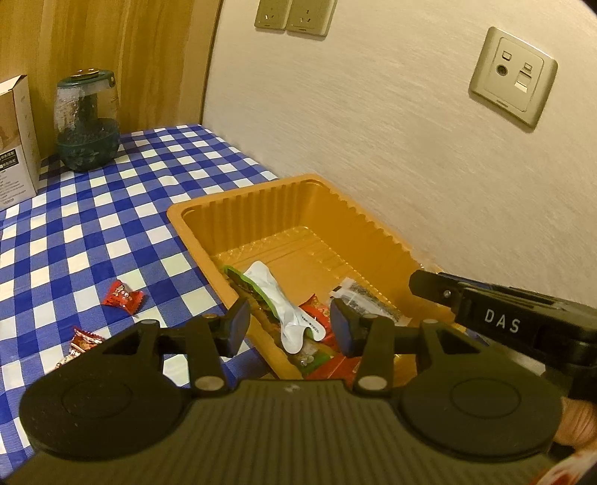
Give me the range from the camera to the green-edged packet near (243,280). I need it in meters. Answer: The range from the camera to the green-edged packet near (243,280) is 0.256 m.
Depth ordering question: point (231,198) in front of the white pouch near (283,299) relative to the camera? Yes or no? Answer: no
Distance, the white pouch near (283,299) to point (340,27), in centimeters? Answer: The distance separating the white pouch near (283,299) and point (340,27) is roughly 35.5 cm.
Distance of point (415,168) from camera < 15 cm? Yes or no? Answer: no
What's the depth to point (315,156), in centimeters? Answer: The depth of point (315,156) is 41.1 cm.
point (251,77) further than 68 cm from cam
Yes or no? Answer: no
